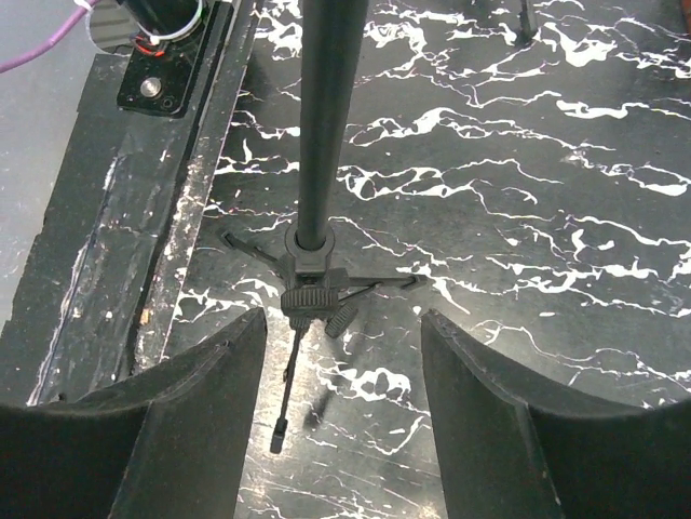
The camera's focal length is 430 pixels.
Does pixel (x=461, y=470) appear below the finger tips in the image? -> yes
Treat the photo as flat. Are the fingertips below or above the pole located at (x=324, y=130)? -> below
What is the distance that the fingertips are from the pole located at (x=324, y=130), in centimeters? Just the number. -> 7.2
